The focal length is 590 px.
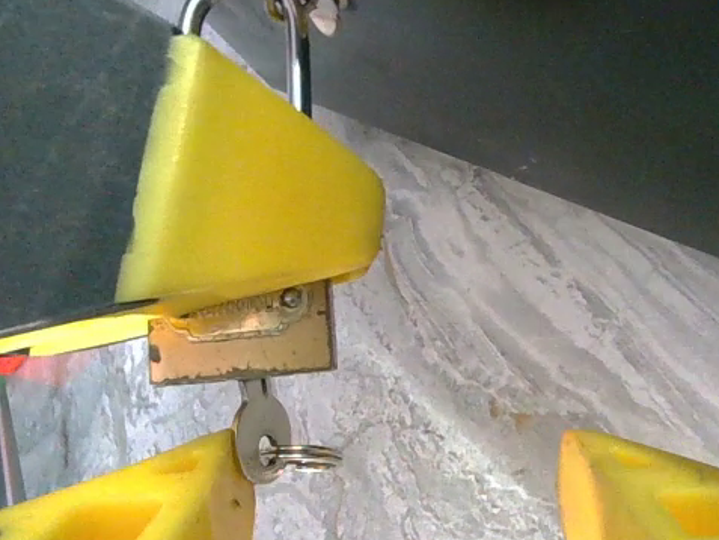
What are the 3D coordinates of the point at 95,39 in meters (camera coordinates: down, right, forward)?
(-0.029, -0.033, 0.074)

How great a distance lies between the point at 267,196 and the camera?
0.080 meters

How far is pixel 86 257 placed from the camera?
72 mm

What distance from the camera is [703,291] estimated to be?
0.121 meters

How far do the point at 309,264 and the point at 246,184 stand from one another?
0.57 inches

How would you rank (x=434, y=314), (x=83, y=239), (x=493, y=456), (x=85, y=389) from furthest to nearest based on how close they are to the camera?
(x=85, y=389) > (x=434, y=314) > (x=493, y=456) > (x=83, y=239)

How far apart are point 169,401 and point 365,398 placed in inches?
3.92

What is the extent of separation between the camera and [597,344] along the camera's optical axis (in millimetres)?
132

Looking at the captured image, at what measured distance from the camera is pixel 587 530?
0.081 metres

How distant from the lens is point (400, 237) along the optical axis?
0.187 m

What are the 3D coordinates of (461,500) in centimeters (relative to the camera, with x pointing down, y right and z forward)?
(5.5, 2.5, 14.1)

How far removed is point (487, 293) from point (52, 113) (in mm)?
113

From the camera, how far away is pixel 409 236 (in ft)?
0.605

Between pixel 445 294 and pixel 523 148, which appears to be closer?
pixel 523 148

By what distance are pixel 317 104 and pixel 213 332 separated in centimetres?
16.7

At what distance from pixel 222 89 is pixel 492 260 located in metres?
0.102

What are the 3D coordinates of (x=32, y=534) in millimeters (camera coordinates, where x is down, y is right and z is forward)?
(28, -35, 67)

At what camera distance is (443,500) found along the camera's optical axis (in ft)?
0.472

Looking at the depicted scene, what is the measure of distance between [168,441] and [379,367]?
10.0 centimetres

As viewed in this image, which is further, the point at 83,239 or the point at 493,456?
the point at 493,456

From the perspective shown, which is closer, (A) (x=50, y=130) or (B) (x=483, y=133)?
(A) (x=50, y=130)

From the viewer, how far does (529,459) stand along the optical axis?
0.437ft

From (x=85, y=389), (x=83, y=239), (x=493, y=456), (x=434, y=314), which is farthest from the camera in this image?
(x=85, y=389)
